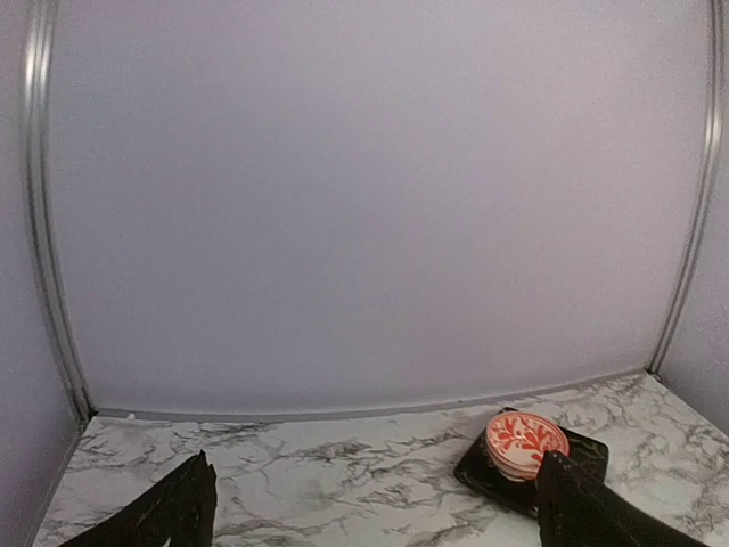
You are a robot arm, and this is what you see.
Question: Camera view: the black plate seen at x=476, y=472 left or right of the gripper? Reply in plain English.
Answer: Easy: right.

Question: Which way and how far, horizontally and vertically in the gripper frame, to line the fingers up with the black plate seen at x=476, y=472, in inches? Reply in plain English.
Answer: Go 5.4 inches to the right and 13.0 inches down.

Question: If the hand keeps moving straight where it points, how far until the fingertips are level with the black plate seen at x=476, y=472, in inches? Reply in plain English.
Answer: 9.6 inches.

